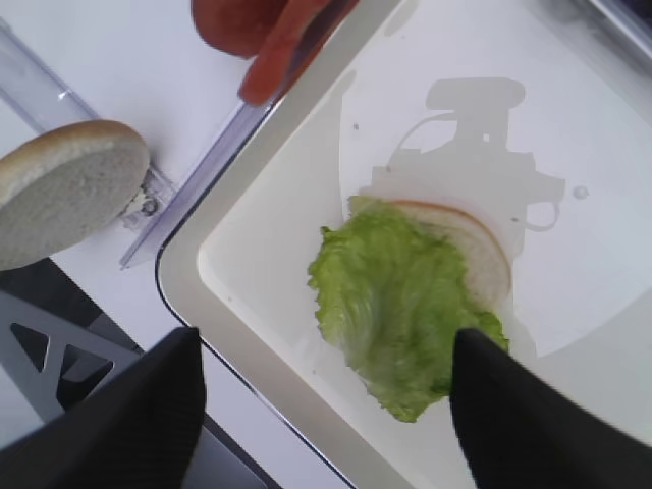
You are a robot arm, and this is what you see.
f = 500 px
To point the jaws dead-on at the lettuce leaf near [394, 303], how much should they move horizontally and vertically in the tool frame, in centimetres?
Right: 3.0 cm and down: 3.5 cm.
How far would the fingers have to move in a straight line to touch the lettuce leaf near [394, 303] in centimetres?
10.2 cm.
